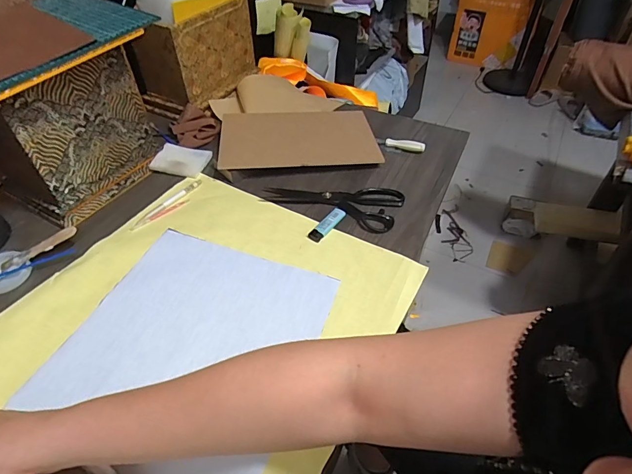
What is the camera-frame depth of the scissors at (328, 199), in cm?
69.7
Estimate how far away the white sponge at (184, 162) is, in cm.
77.7
